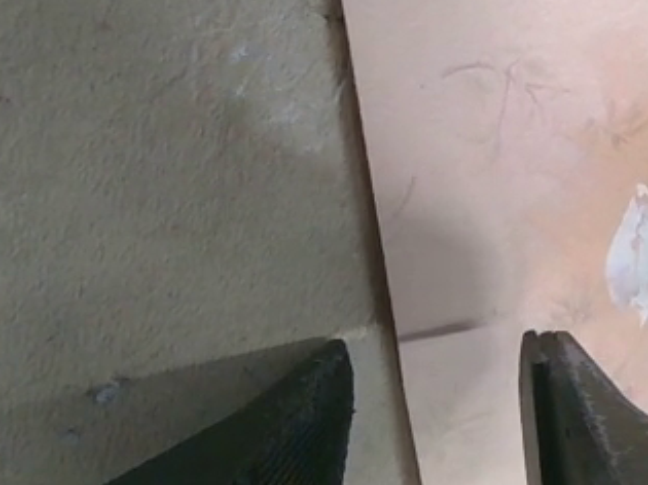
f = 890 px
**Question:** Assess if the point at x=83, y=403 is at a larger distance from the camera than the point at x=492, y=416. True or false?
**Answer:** False.

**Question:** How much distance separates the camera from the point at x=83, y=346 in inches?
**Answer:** 5.1 inches.

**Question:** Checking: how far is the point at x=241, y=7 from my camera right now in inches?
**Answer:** 4.7 inches.

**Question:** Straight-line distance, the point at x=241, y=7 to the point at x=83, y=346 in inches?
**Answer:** 2.0 inches.

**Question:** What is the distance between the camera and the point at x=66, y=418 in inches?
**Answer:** 5.3 inches.

